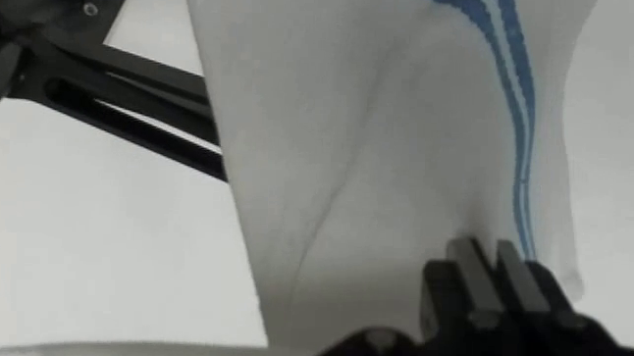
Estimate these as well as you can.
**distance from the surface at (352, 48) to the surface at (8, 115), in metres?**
0.444

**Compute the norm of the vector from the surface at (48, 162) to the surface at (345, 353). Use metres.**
0.512

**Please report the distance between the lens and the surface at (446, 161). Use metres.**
0.188

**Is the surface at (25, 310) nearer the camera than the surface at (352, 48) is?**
no

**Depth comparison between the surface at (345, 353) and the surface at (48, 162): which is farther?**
surface at (48, 162)

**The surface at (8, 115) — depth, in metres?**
0.569

